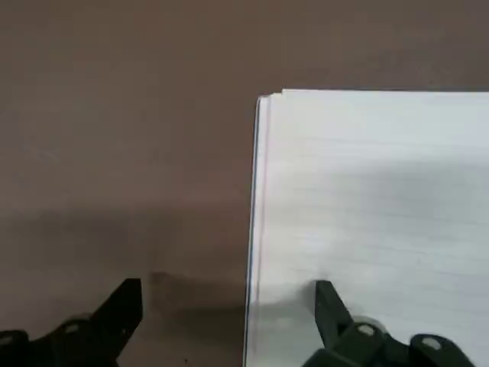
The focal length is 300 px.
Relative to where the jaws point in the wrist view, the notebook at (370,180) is 2 inches up.
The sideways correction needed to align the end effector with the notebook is 3 inches to the right.
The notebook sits 5 inches from the camera.
